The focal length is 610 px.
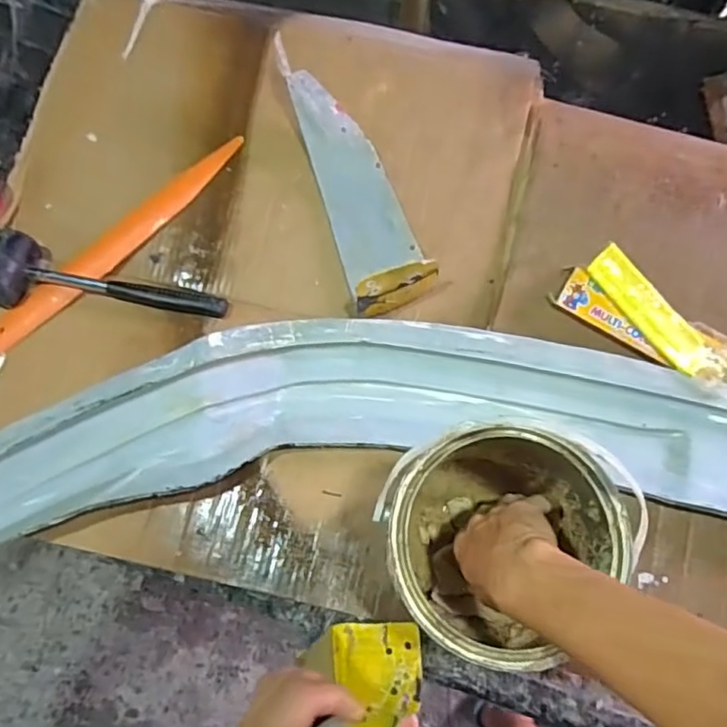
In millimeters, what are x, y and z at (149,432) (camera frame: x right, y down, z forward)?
(-212, 69, 604)

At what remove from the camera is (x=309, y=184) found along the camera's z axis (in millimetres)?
705

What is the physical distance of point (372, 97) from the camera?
730 mm

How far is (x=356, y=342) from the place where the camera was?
0.65 m

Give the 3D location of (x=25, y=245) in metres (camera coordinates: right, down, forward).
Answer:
(-0.365, -0.126, 0.672)

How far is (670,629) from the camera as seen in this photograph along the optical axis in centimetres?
29.5

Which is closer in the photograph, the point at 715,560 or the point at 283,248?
the point at 715,560

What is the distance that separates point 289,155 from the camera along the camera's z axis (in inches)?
28.14

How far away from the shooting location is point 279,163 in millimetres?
712

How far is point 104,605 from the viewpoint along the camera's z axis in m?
1.26

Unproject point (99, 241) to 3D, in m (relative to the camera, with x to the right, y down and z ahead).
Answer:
(-0.296, -0.135, 0.696)

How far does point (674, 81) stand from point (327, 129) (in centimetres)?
103.3

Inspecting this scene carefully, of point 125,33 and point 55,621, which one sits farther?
point 55,621

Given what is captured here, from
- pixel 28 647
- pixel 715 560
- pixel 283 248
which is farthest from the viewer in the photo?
pixel 28 647

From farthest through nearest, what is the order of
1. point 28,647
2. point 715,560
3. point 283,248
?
point 28,647, point 283,248, point 715,560

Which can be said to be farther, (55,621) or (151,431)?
(55,621)

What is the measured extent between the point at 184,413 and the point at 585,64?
1.24m

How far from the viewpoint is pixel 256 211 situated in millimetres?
705

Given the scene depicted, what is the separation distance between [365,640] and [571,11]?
4.389 ft

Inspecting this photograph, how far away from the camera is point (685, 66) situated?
1313mm

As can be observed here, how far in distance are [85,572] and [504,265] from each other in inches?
44.01

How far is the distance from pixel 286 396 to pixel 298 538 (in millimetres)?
147

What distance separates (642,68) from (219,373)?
1.24m
